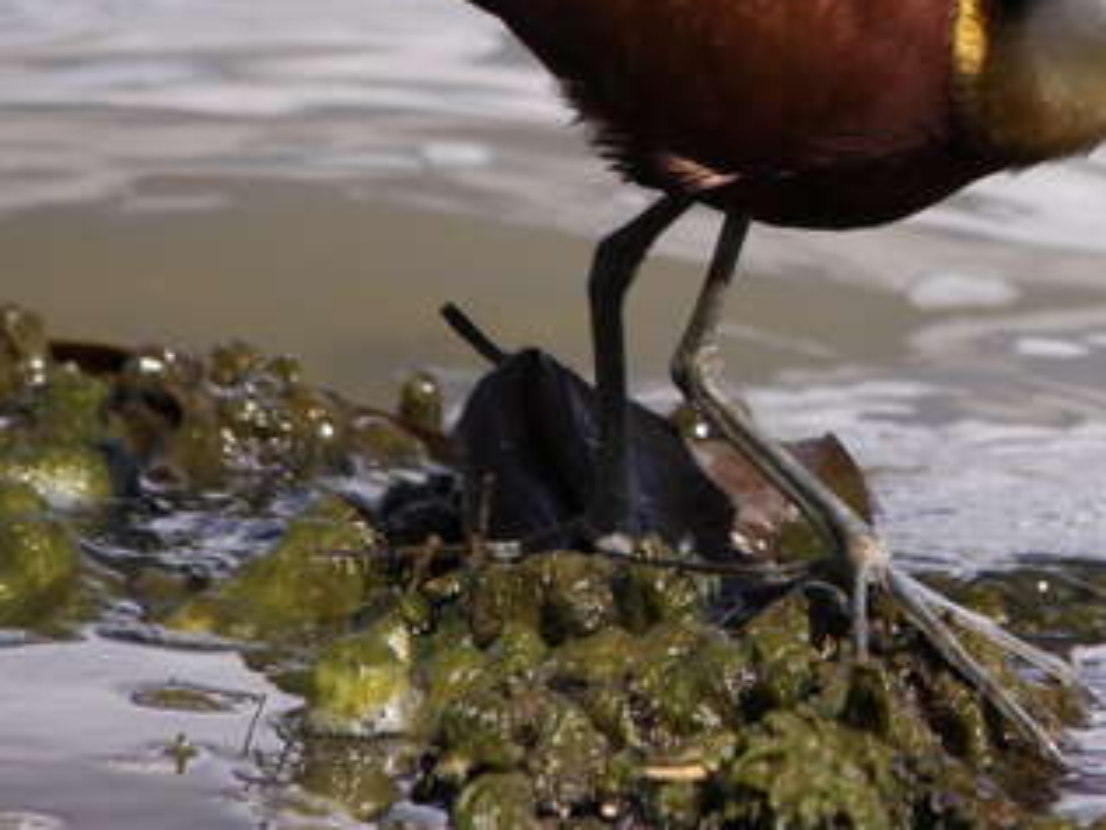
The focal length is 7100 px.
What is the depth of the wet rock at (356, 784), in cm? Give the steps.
Endpoints: (290, 778), (405, 778)
Real span ≈ 13.6 cm
Span in the image = 405 - 290 = 115 px
Distance from the camera = focal length · real span / span in the image = 7100 · 13.6 / 115 = 839.7 cm
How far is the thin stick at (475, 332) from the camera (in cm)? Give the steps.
Endpoints: (441, 305), (502, 363)
Real span ≈ 12.1 cm
Span in the image = √((502 - 441)² + (363 - 305)²) = 84 px
Distance from the camera = focal length · real span / span in the image = 7100 · 12.1 / 84 = 1022.7 cm
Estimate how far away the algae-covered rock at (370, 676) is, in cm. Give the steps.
Endpoints: (385, 614), (385, 737)
Real span ≈ 14.8 cm
Span in the image = 737 - 614 = 123 px
Distance from the camera = focal length · real span / span in the image = 7100 · 14.8 / 123 = 854.3 cm
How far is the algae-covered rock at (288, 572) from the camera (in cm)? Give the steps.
Endpoints: (186, 629), (348, 502)
Real span ≈ 27.4 cm
Span in the image = √((348 - 186)² + (629 - 502)²) = 206 px
Distance from the camera = focal length · real span / span in the image = 7100 · 27.4 / 206 = 944.4 cm
